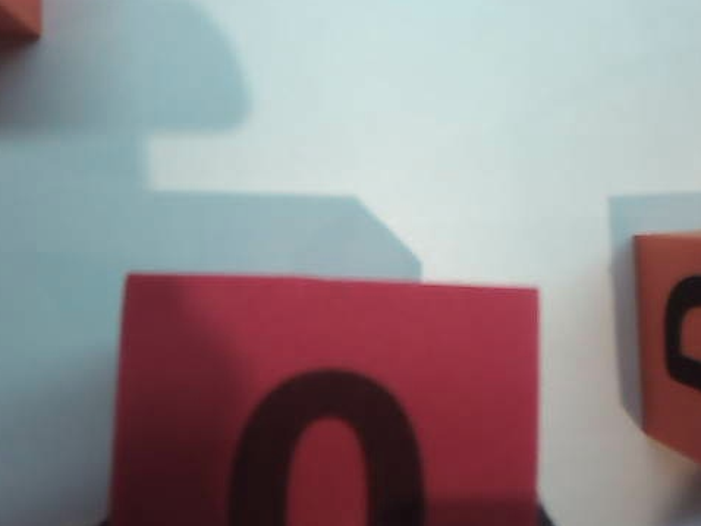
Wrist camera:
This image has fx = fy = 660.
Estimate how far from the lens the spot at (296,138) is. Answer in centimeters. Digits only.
14.8
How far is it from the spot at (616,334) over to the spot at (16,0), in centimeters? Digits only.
14.8
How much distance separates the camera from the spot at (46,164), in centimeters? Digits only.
14.2
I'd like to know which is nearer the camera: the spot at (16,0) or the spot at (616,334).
spot at (16,0)
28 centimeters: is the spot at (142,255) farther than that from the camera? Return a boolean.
false
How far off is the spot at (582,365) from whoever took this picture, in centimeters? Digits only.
16.1
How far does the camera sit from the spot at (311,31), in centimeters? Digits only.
14.8
